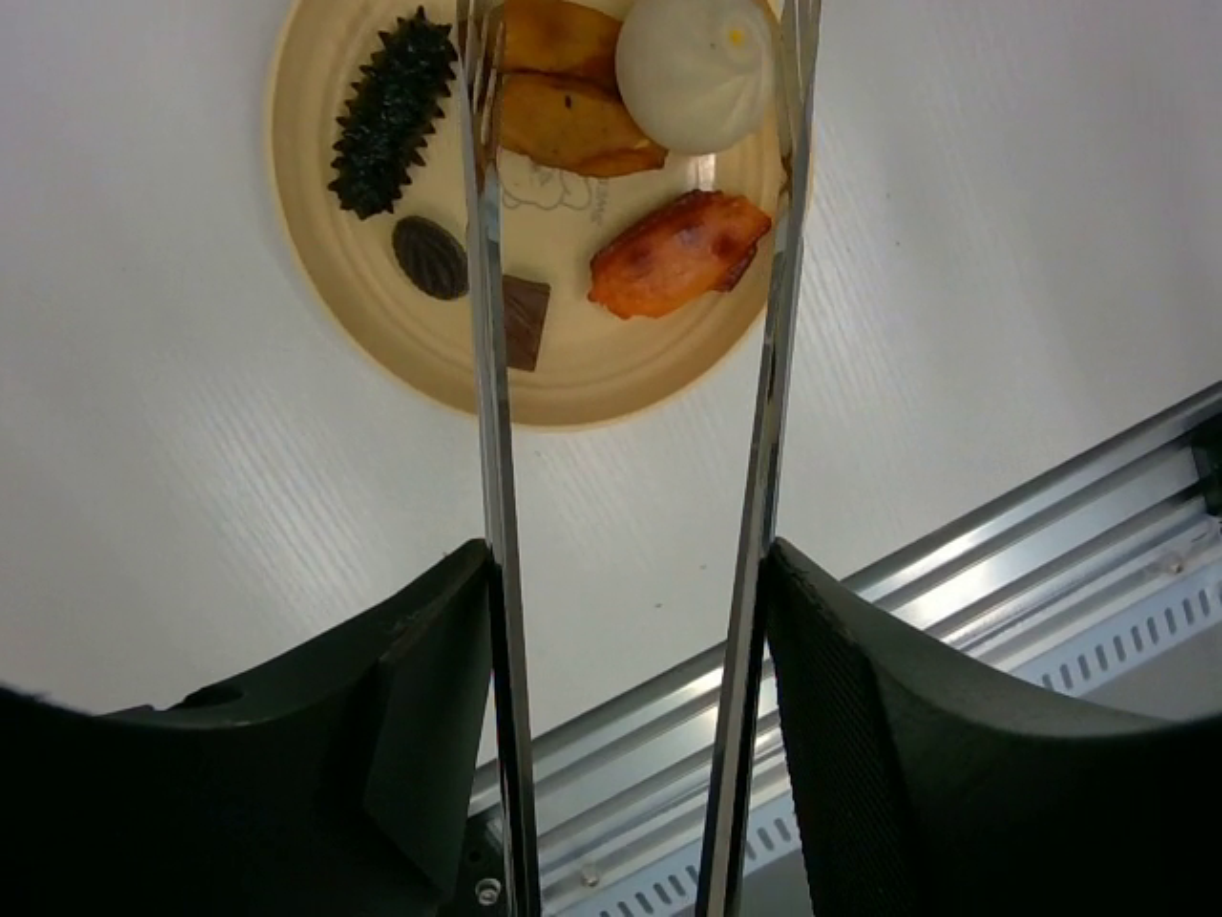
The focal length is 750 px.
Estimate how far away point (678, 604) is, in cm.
36.1
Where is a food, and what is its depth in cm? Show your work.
Pixel: (678, 253)
Opposite edges: (589, 300), (764, 213)
Apparent size = √((764 - 589)² + (300 - 213)²) = 195 px
Physical size ≈ 7.8 cm
Distance from the camera = focal length · physical size / apparent size = 750 · 7.8 / 195 = 30.0 cm
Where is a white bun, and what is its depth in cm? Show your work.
Pixel: (692, 67)
Opposite edges: (617, 77), (774, 77)
Apparent size = 774 - 617 = 157 px
Physical size ≈ 5.4 cm
Distance from the camera = focal length · physical size / apparent size = 750 · 5.4 / 157 = 25.8 cm
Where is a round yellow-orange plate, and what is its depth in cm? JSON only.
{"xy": [573, 392], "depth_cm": 31.3}
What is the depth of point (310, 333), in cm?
30.1
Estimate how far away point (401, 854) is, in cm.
8.8
